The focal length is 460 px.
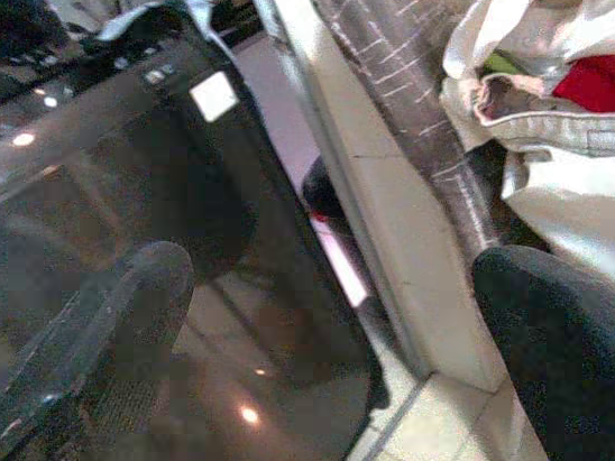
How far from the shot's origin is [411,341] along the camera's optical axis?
824 mm

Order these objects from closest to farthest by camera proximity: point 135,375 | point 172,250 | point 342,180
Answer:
point 135,375
point 172,250
point 342,180

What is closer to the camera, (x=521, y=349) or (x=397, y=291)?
(x=521, y=349)

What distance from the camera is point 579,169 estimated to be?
284mm

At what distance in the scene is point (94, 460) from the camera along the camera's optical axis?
6.6cm

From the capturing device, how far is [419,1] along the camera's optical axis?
39.8cm

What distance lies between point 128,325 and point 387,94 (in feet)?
1.10

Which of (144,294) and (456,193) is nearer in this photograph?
(144,294)

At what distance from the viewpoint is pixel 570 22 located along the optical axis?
0.30 m

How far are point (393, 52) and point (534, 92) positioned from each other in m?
0.12

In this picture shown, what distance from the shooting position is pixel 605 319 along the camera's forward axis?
2.61 inches

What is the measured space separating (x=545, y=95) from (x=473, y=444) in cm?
71.5

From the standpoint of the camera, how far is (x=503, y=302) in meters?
0.09

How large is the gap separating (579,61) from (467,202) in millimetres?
128

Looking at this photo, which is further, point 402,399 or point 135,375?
point 402,399

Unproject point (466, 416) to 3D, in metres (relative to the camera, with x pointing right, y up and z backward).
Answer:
(0.294, -0.346, -0.847)

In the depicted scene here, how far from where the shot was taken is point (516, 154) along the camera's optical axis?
32.2 cm

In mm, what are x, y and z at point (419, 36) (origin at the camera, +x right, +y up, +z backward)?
(97, 169, -389)

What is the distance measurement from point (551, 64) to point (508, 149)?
6.2 centimetres

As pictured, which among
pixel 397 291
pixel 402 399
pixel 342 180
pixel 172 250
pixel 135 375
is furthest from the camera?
pixel 402 399

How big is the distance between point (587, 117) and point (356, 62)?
173 millimetres

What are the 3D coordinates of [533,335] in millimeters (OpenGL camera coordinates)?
(39, -18, -79)

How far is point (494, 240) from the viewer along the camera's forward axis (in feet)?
1.26
